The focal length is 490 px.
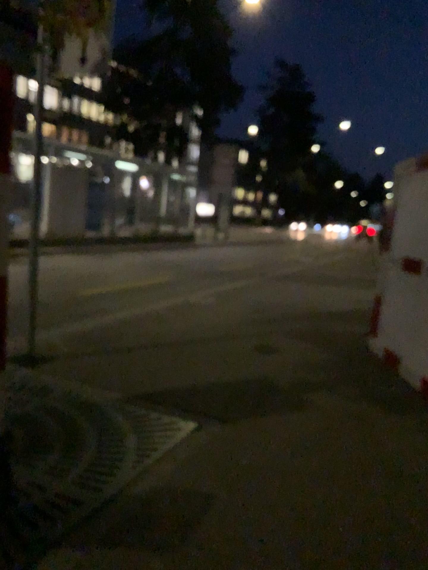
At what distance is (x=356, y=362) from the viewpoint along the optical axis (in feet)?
16.2

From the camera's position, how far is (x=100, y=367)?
409 centimetres

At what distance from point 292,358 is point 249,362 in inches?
20.8

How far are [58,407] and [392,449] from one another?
2166mm

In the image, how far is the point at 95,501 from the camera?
2.28m

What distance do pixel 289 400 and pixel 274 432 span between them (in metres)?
0.60

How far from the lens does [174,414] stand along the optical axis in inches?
131

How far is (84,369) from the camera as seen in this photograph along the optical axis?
4.00m

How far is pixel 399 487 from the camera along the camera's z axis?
2.61 metres

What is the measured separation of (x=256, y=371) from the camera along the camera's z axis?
438 centimetres

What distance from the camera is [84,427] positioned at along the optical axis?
9.88ft

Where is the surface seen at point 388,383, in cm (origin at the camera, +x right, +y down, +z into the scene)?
(158, 94, 438)

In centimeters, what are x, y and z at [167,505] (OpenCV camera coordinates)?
(-21, 106, 227)

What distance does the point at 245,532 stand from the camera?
2129 millimetres

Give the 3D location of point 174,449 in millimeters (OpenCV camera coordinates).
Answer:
(-229, 1000, 2834)

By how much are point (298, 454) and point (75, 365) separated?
6.80 ft
